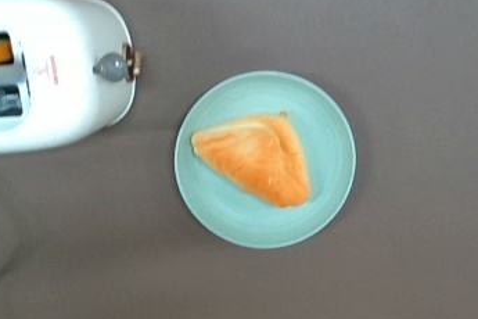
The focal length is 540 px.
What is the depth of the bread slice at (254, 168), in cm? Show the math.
Real size ≈ 9.3 cm
Edge pixels: (238, 117), (264, 199)
Size in pixels = sqrt((264 - 238)^2 + (199 - 117)^2) = 86 px
Depth = focal length * real size / size in pixels = 540 * 9.3 / 86 = 58.4 cm
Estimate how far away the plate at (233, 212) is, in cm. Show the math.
Real size ≈ 20.1 cm
Edge pixels: (175, 159), (355, 159)
Size in pixels = 355 - 175 = 180 px
Depth = focal length * real size / size in pixels = 540 * 20.1 / 180 = 60.3 cm
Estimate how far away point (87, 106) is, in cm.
44.4
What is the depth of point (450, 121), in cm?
59.7
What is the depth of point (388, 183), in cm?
61.7
